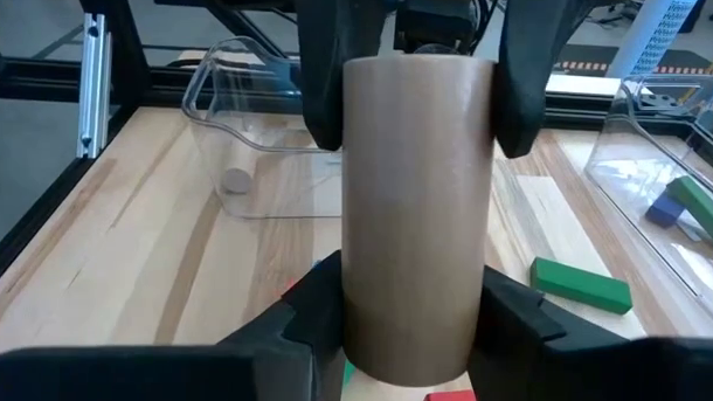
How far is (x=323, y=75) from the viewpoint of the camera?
74mm

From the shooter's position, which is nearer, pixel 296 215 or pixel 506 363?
pixel 506 363

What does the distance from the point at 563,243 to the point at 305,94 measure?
1.143ft

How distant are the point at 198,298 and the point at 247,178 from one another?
110 mm

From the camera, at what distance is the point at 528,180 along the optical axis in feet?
1.368

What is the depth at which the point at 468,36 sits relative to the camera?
1.360 ft

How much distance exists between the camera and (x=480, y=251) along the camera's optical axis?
0.245ft

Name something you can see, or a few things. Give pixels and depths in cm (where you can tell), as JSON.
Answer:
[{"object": "clear bin", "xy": [265, 106]}, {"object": "plain wood cylinder", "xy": [417, 212], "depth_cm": 6.6}]

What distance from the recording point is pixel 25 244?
1.015 ft

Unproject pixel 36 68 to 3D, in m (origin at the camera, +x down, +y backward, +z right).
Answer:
(-0.169, -0.488, -0.408)

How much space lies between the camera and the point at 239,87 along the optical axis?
1.456ft

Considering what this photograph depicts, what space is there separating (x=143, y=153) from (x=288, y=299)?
403mm

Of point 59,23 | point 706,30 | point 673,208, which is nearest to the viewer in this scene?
point 673,208

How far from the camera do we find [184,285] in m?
0.292

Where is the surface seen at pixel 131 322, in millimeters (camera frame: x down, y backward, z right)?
(85, -268, -158)

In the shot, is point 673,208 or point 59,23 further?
point 59,23

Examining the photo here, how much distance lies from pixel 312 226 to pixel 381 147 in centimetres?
28.6

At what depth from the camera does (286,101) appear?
467 mm
